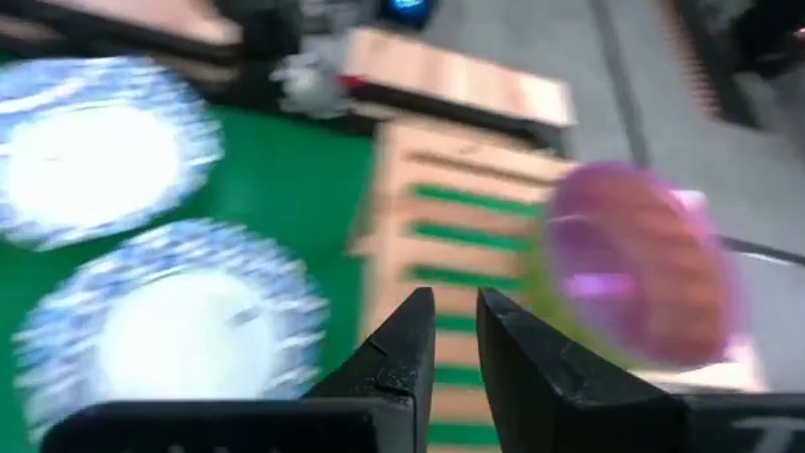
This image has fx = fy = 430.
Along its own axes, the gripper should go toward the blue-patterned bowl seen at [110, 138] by 11.0 inches to the left and 0.3 inches up.
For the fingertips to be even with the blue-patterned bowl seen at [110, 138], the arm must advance 10.9 inches.
